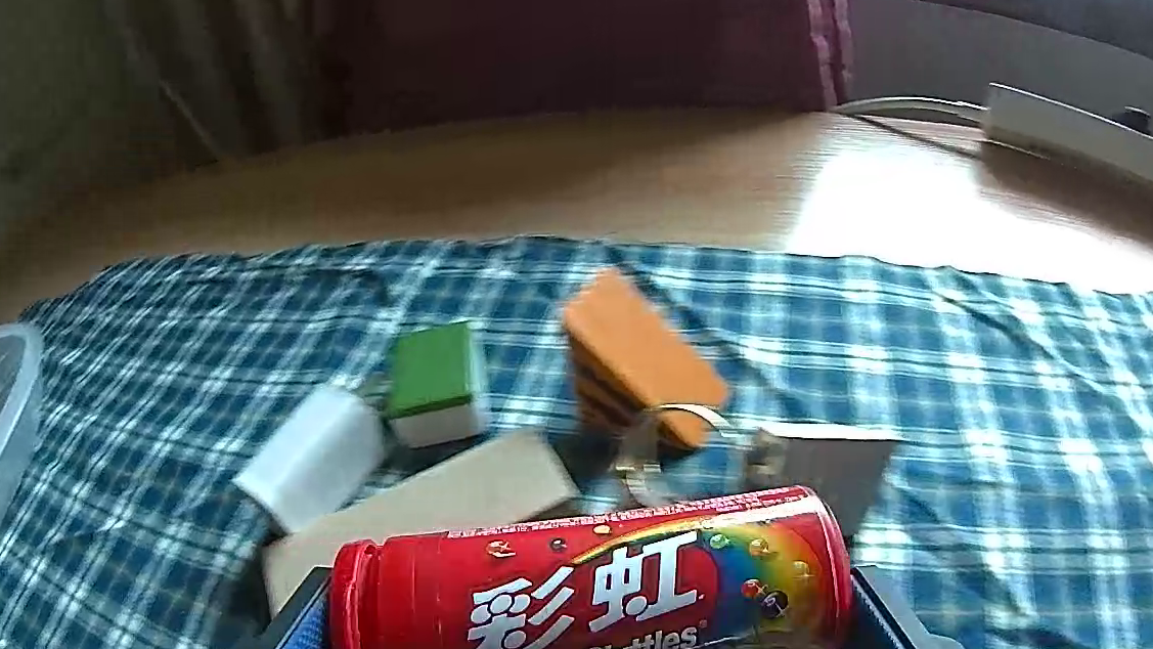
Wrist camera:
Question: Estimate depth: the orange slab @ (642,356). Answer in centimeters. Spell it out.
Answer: Nineteen centimetres

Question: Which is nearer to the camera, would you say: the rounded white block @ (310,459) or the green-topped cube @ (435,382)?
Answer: The rounded white block

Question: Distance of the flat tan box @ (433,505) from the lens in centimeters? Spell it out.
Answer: Seventeen centimetres

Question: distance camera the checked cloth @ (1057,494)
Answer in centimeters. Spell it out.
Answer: Sixteen centimetres

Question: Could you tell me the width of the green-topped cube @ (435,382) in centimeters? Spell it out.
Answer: Three centimetres

